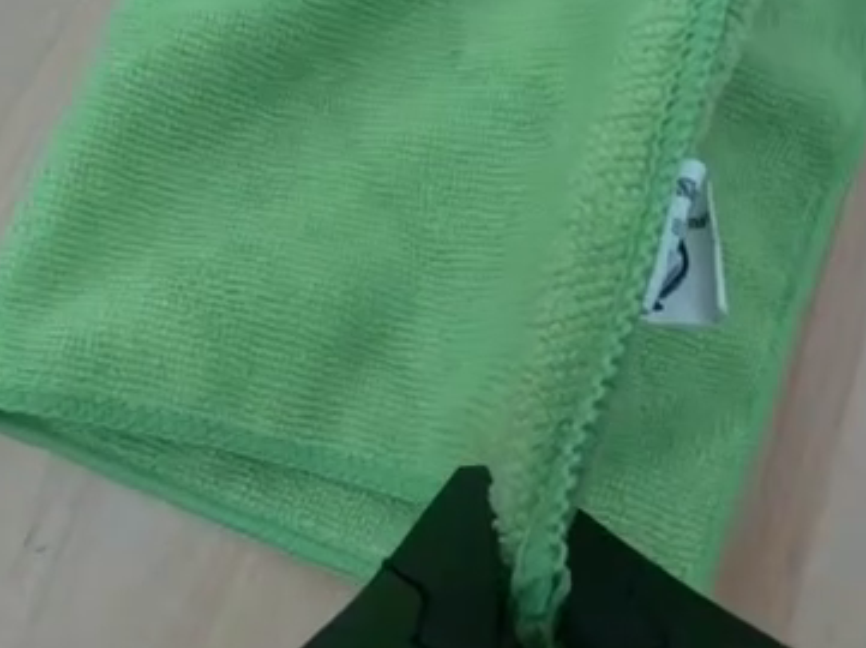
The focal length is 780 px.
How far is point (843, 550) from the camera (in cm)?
17.1
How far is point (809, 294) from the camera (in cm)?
17.7
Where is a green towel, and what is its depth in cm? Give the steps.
Pixel: (308, 313)
Edge pixels: (103, 54), (795, 319)
Size in the image = √((795 − 103)² + (319 − 54)²) = 741 px
Physical size ≈ 16.3 cm
Distance from the camera = focal length × physical size / size in the image = 780 × 16.3 / 741 = 17.2 cm
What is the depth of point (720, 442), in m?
0.167
